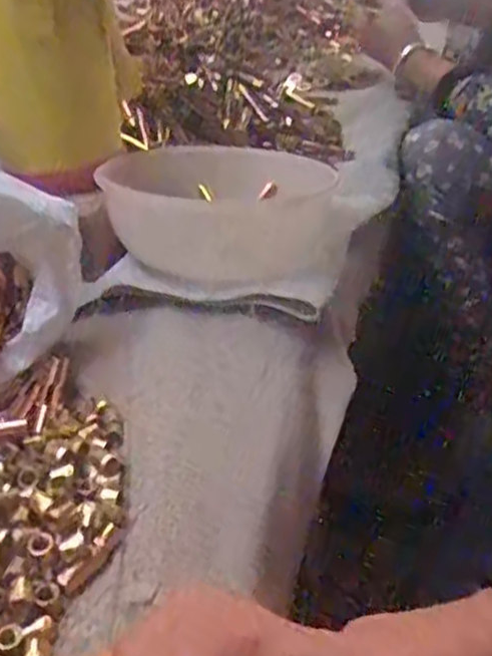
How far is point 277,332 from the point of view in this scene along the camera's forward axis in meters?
0.41

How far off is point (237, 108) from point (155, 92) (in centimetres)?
8.7

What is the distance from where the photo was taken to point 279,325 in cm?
40.4

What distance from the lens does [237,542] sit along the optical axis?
0.31m

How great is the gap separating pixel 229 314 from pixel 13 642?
0.672ft

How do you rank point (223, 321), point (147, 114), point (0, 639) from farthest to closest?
point (147, 114) > point (223, 321) > point (0, 639)

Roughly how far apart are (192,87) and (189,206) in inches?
9.51

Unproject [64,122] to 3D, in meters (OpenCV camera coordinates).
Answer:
(-0.115, -0.130, 0.446)

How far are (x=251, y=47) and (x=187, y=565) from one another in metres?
0.73

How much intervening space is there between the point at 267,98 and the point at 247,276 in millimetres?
302

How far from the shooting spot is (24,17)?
0.41m

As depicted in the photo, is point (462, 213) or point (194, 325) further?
point (462, 213)

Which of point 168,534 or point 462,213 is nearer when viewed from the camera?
point 168,534

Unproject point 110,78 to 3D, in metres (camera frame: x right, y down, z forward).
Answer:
(-0.091, -0.167, 0.470)

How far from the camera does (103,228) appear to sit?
44.4 centimetres

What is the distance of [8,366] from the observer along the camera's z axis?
1.219 ft

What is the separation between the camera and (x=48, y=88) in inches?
17.02

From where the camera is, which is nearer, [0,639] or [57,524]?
[0,639]

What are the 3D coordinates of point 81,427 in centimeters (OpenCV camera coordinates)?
(-8.3, 5.0, 35.8)

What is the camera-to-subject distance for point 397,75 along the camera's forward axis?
0.83m

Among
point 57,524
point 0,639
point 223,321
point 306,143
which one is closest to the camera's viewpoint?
point 0,639

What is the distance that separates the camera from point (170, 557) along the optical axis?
0.982 feet

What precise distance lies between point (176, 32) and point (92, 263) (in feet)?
0.86
